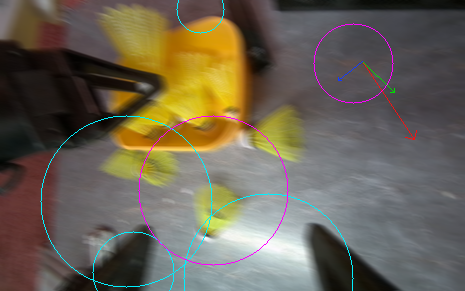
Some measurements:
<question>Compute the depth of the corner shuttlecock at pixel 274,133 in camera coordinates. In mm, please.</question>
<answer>~187 millimetres.</answer>
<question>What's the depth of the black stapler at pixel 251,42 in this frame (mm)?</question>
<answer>~218 millimetres.</answer>
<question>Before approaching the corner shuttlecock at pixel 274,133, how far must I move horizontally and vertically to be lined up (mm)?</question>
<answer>Right by 50 millimetres, then up by 13 millimetres.</answer>
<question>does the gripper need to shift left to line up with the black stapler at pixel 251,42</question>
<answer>No.</answer>
